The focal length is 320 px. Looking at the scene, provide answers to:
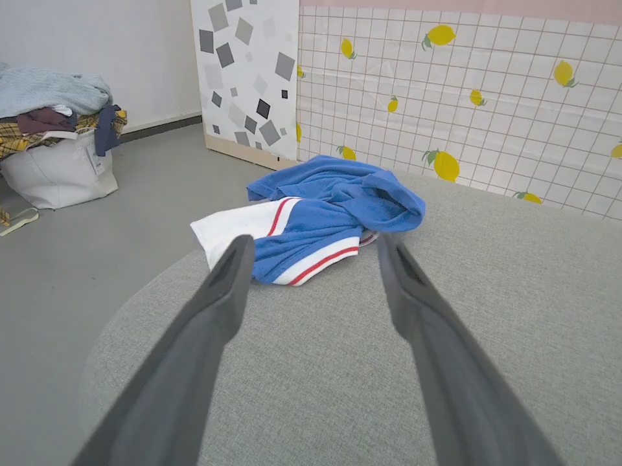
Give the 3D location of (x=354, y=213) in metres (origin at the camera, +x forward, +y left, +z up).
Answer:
(0.331, -0.045, 0.022)

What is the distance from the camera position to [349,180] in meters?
0.395

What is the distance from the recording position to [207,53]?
50.32 inches

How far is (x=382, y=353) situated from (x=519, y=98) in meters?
0.875

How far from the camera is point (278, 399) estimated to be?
8.81 inches

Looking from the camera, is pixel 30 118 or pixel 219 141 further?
pixel 219 141

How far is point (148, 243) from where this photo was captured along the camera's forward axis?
984 mm

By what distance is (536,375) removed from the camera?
231 millimetres

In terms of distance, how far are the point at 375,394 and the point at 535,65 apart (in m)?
0.917

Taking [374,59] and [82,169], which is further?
[82,169]

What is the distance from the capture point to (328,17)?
0.963 metres

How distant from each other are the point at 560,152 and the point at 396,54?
0.524m

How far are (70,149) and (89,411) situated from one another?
1.079m

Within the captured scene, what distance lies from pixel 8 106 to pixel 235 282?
1264 millimetres

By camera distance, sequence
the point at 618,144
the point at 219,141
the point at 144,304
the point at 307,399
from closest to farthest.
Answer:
the point at 307,399 → the point at 144,304 → the point at 618,144 → the point at 219,141

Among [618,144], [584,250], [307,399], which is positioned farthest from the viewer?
[618,144]

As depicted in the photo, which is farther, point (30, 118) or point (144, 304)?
point (30, 118)

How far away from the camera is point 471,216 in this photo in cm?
40.9

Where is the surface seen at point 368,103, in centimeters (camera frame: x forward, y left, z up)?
(103.2, -18.9, 43.1)

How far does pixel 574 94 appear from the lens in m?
0.751

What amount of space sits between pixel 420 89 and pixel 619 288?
31.20 inches

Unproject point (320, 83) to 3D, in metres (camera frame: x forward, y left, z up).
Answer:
(1.084, -0.032, 0.525)

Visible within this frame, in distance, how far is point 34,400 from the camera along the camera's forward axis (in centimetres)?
58.6
